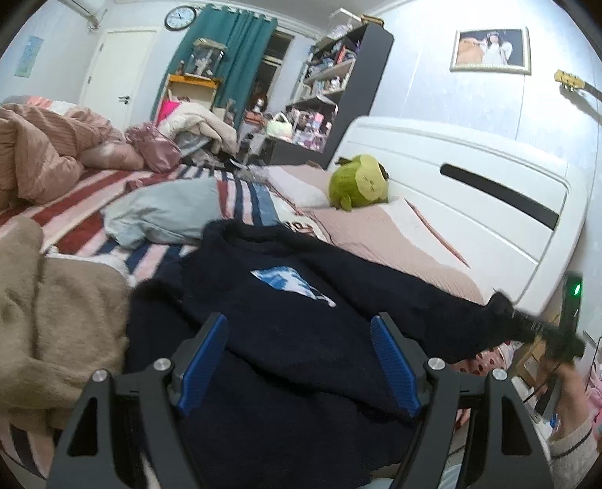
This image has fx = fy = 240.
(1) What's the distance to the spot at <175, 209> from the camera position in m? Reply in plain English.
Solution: It's roughly 0.470 m from the lens.
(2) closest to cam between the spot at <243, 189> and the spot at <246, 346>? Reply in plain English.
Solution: Looks like the spot at <246, 346>.
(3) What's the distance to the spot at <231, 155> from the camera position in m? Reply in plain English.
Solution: Around 1.939 m.
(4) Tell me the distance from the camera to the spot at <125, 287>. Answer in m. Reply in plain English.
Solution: Looks like 0.222 m.
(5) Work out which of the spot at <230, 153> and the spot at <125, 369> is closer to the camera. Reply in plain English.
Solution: It looks like the spot at <125, 369> is nearer.
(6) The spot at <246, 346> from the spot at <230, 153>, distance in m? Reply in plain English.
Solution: I'd say 1.968 m.
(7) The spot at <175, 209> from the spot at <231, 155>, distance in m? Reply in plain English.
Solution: About 1.666 m.
